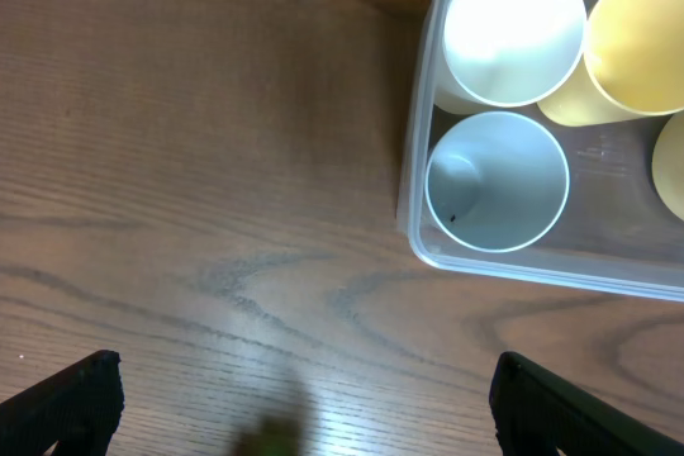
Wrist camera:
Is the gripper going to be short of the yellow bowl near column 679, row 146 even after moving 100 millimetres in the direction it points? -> yes
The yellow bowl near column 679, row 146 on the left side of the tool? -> no
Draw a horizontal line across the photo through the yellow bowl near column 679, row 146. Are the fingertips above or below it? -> below
